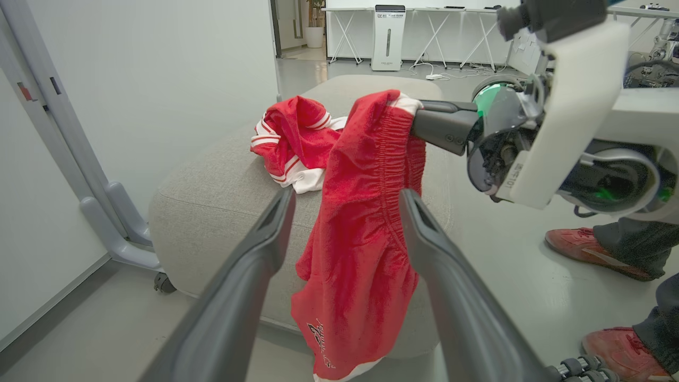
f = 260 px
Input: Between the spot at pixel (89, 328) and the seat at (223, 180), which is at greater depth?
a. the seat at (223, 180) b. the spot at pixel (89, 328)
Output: b. the spot at pixel (89, 328)
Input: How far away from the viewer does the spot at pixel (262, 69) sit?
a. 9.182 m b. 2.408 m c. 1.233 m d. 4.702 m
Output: c. 1.233 m
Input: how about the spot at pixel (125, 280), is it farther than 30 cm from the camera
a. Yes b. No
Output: a. Yes
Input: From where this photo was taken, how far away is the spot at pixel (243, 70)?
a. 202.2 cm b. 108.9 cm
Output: b. 108.9 cm
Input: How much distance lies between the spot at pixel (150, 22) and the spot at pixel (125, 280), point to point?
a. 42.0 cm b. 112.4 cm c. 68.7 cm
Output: c. 68.7 cm
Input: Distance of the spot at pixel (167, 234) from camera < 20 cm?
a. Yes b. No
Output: b. No
